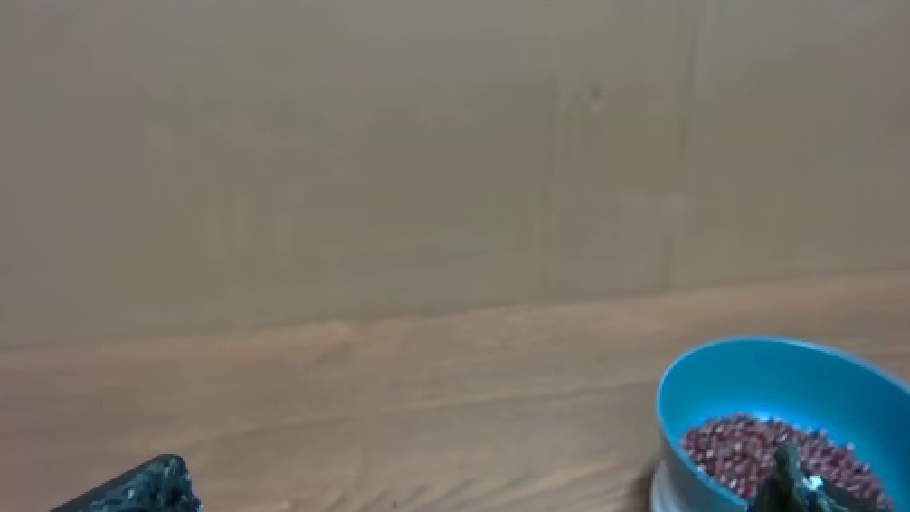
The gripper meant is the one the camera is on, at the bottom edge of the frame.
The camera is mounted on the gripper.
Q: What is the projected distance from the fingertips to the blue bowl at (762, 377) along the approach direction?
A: About 282 mm.
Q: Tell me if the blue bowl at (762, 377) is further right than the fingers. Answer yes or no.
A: yes
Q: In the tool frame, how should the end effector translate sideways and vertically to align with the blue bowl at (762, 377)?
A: Right by 202 mm, then down by 177 mm.
